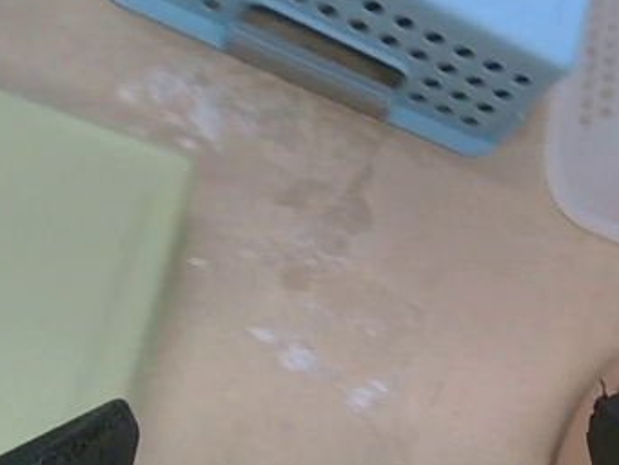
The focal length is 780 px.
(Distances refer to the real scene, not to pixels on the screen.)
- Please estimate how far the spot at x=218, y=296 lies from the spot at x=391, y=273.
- About 8.3 centimeters
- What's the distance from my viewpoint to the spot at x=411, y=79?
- About 36.3 centimeters
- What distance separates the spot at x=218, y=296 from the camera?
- About 34.5 centimeters
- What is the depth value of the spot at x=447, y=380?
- About 36.7 centimeters
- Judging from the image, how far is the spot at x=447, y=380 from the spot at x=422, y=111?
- About 13.2 centimeters
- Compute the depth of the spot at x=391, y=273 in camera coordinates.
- About 37.1 centimeters
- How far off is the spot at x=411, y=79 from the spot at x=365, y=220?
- About 6.9 centimeters
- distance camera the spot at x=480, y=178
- About 39.8 centimeters
